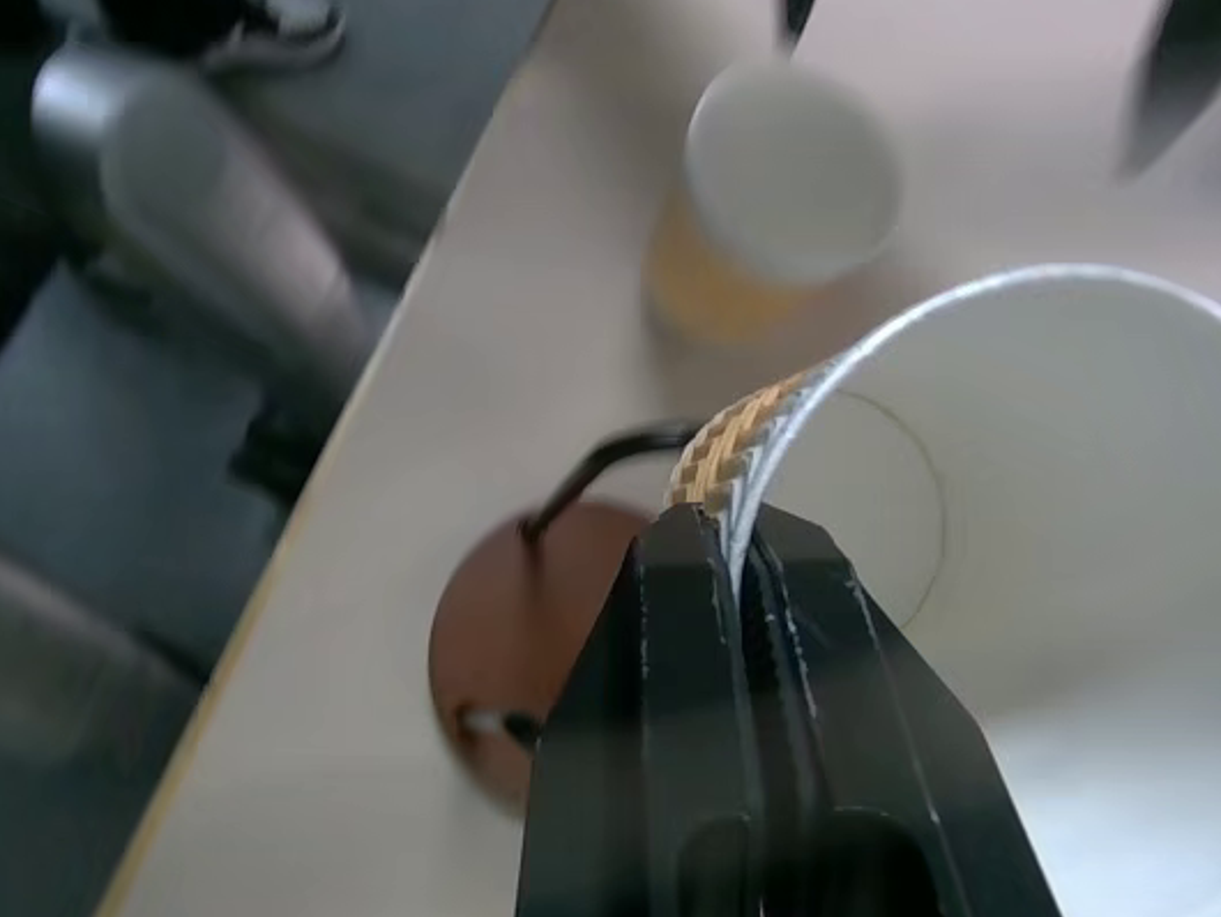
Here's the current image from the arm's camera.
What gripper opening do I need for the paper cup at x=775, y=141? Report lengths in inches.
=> To grasp the paper cup at x=775, y=141, the gripper must open about 2.6 inches.
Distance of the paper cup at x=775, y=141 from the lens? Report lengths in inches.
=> The estimated depth of the paper cup at x=775, y=141 from the camera is 11.4 inches.
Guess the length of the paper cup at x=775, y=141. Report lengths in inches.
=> The longest visible dimension of the paper cup at x=775, y=141 is 3.8 inches.
